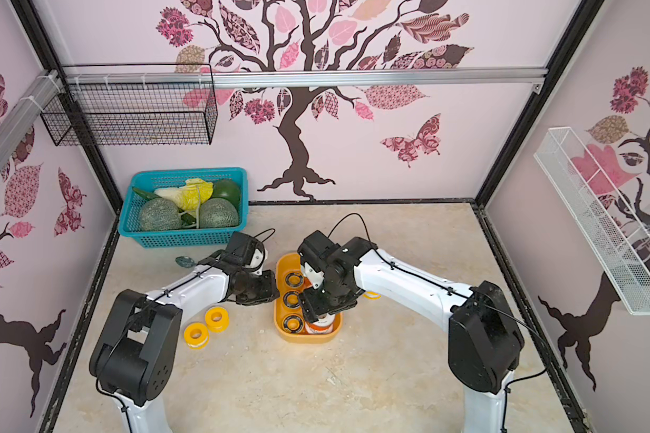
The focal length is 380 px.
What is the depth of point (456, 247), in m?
1.137
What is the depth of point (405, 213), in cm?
121.9
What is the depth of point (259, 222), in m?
1.198
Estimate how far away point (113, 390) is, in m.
0.530
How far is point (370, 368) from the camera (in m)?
0.891
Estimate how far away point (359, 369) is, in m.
0.893
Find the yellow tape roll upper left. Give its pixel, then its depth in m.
(217, 319), 0.962 m
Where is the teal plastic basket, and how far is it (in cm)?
(132, 231), 108.7 cm
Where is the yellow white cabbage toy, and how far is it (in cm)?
(188, 197), 113.1 cm
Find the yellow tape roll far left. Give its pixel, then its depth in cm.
(196, 336), 93.2 cm
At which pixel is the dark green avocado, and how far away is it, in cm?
(228, 188), 115.8 cm
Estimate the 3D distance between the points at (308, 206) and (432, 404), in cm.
65.7
